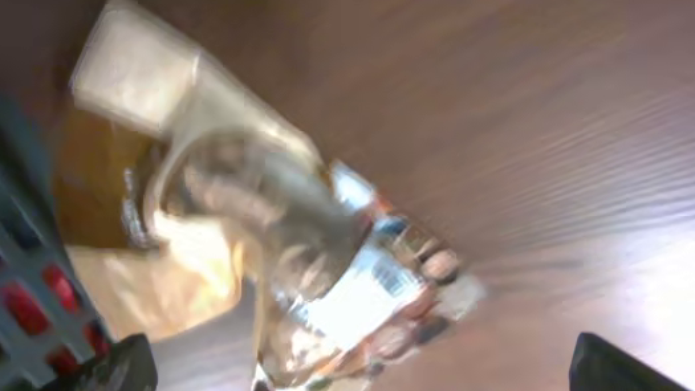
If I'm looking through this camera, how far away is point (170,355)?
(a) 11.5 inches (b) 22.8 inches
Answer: a
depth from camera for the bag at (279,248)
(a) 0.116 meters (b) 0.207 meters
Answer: b
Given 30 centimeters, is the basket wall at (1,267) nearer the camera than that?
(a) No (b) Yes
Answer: b
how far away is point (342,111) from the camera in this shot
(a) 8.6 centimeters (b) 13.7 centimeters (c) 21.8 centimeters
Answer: c
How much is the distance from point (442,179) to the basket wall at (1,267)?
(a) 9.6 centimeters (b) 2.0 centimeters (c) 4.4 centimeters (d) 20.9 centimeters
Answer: d
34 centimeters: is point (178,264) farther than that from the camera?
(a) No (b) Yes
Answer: a
